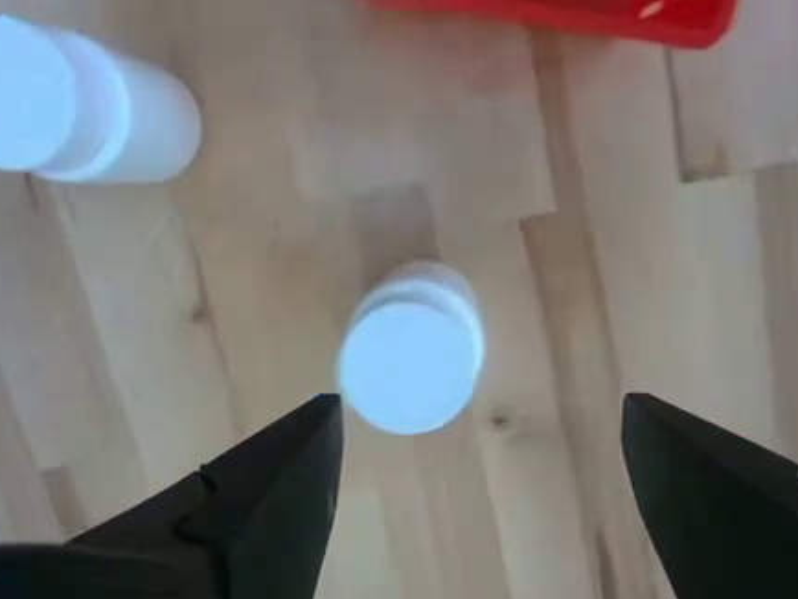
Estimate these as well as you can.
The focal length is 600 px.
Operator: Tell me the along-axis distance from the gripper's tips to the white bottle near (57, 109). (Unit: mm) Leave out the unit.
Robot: 55
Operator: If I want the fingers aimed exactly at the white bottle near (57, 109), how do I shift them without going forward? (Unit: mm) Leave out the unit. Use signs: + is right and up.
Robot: (-103, +54)
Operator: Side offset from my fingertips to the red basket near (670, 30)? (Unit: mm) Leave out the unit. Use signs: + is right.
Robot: +46
